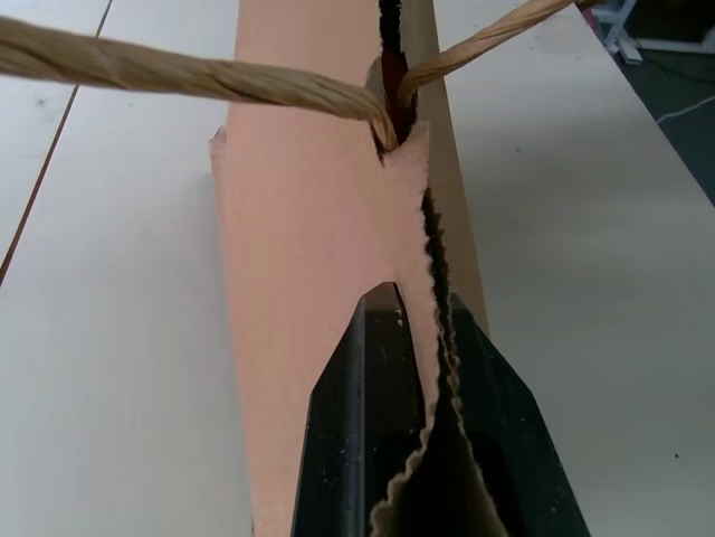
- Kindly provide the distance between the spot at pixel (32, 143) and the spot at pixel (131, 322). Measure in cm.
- 13.2 cm
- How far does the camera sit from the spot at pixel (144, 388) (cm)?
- 17.3 cm
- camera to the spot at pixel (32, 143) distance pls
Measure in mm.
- 239 mm
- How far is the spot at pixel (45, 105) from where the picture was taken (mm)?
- 255 mm
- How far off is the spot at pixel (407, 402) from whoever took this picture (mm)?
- 63 mm
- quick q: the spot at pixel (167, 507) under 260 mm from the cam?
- yes
